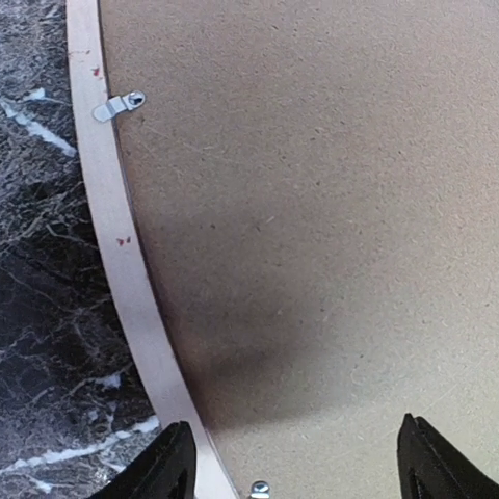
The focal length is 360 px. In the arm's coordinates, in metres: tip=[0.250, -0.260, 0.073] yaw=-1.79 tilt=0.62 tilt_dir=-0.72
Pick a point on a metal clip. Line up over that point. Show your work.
Metal clip: pixel (116, 104)
Spot straight below the gripper: (261, 399)
Offset right in the image ≈ -0.062 m
Offset up in the image ≈ 0.118 m
Image right, in the arm's axes = (cos(yaw), sin(yaw)) = (cos(-1.79), sin(-1.79)) = (-0.217, -0.976)
Image up, in the arm's axes = (-sin(yaw), cos(yaw)) = (0.976, -0.217)
Move = offset right * image right + offset up * image up = -0.062 * (-0.217, -0.976) + 0.118 * (0.976, -0.217) = (0.129, 0.035) m
Goal = tip + move = (0.250, -0.260) + (0.129, 0.035) = (0.379, -0.225) m
Distance to move = sqrt(0.129^2 + 0.035^2) = 0.134 m
Lined up to begin with (within 0.02 m)? 0.134 >= 0.02, so no
